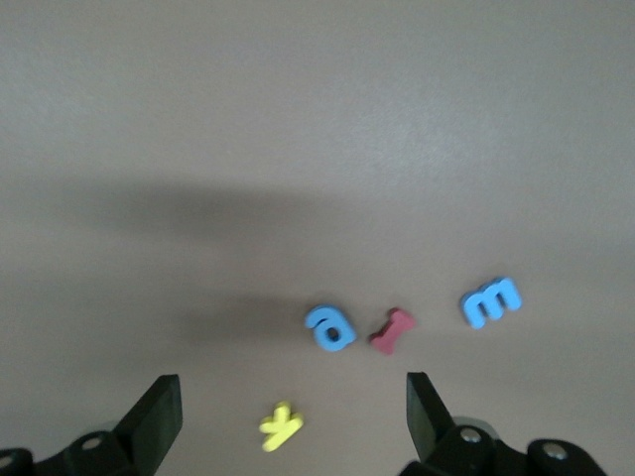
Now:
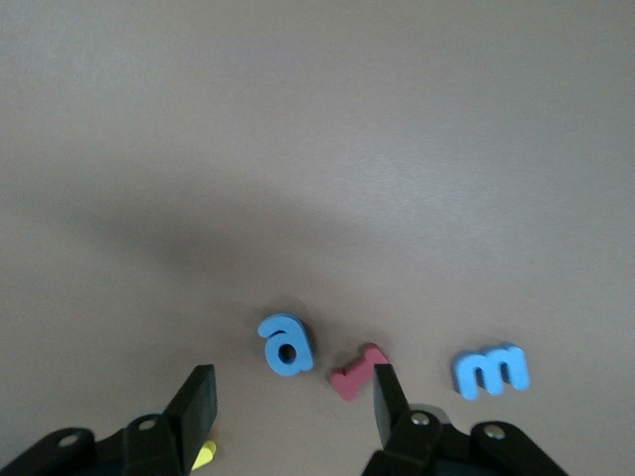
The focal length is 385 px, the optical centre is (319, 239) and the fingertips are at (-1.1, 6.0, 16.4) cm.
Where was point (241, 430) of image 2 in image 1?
[316, 400]
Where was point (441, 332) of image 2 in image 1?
[445, 284]
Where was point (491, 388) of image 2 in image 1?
[493, 314]
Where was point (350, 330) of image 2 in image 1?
[376, 302]
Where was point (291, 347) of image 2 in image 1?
[334, 329]
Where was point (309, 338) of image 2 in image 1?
[346, 318]
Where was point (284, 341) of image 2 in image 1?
[328, 326]
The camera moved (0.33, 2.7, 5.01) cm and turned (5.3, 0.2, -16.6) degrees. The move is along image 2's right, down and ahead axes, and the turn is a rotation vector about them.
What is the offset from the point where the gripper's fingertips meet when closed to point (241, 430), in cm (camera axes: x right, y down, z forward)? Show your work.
Match in image 1: (316, 400)
Lens distortion: small
Corrected for the turn = (316, 400) rotated by (-5.3, -0.2, 16.6) degrees = (261, 435)
Disparity in x = 261 - 241 = 20 px
Pixels from centre = 261 - 319 = -58 px
Depth = (focal length × move right - pixels from centre × move ahead) / disparity = (385 × 0.33 - (-58) × 5.01) / 20 = (127.05 - (-290.58)) / 20 = 417.63 / 20 = 20.9 cm
Right of the camera = (x - centre x) × depth / focal length = (241 - 319) × 20.9 / 385 = -4.2 cm
Down from the camera = (y - centre y) × depth / focal length = (430 - 239) × 20.9 / 385 = 10.4 cm
Offset = (right, down, depth) - fingertips = (-4.2, 10.4, 20.9) - (-1.1, 6.0, 16.4) = (-3.1, 4.4, 4.5) cm
Would the fingertips close on that exact spot? no
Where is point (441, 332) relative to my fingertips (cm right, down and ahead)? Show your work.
Match in image 1: (445, 284)
Lens distortion: small
Corrected for the turn = (445, 284) rotated by (-5.3, -0.2, 16.6) degrees = (422, 355)
Disparity in y = 355 - 332 = 23 px
Pixels from centre = 355 - 239 = 116 px
Depth = (focal length × move down - pixels from centre × move ahead) / disparity = (385 × 2.7 - 116 × 5.01) / 23 = (1039.5 - 581.16) / 23 = 458.34 / 23 = 19.9 cm
Right of the camera = (x - centre x) × depth / focal length = (441 - 319) × 19.9 / 385 = 6.3 cm
Down from the camera = (y - centre y) × depth / focal length = (332 - 239) × 19.9 / 385 = 4.8 cm
Offset = (right, down, depth) - fingertips = (6.3, 4.8, 19.9) - (-1.1, 6.0, 16.4) = (7.4, -1.2, 3.5) cm
Would the fingertips close on that exact spot? no
